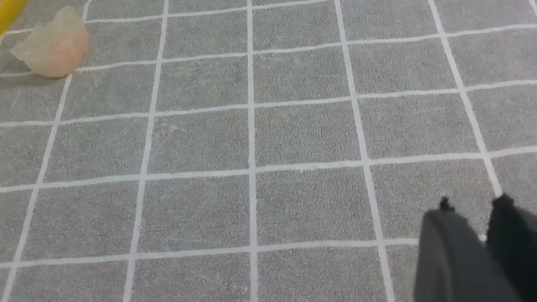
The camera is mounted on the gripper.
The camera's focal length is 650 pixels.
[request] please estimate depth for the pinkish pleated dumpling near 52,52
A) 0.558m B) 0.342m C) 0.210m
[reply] B
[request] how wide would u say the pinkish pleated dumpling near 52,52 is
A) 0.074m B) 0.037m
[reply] B
